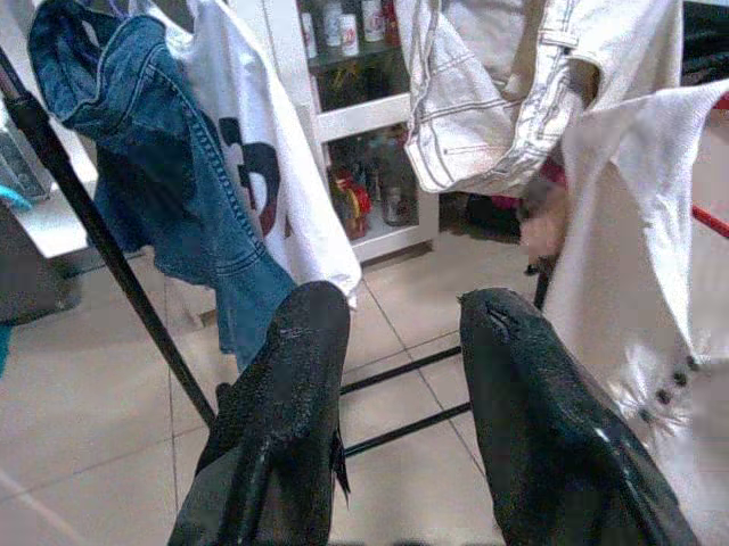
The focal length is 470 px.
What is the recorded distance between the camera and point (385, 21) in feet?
3.149

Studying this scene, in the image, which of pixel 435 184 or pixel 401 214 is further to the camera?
pixel 401 214

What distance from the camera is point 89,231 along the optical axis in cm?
53.0

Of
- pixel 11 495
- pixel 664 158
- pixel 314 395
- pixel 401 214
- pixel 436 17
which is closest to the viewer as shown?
pixel 314 395

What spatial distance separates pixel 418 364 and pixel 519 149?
0.627 metres

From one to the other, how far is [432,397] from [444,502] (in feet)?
0.736

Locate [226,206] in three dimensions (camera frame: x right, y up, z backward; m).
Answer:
(-0.136, 0.066, -0.434)

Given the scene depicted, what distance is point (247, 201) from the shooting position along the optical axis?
0.456 m

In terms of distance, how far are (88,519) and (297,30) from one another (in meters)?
1.033

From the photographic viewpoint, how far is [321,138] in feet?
3.334

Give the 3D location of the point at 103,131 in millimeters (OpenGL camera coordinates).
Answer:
(-236, 128, -400)

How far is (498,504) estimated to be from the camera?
0.075 m

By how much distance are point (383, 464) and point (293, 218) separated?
62.4cm

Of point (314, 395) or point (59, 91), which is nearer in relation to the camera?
point (314, 395)

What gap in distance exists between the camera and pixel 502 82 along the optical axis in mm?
633

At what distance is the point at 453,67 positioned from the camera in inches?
24.76

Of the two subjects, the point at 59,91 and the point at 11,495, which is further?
the point at 11,495

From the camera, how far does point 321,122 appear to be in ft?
3.273

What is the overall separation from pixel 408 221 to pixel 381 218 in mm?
80

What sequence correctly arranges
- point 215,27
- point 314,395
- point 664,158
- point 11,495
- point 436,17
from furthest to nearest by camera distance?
point 11,495 → point 436,17 → point 215,27 → point 664,158 → point 314,395

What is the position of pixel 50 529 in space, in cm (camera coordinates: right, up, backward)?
(-61.1, -48.7, -87.0)

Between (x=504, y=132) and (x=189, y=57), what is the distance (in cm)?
43.0

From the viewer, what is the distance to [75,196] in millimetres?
503
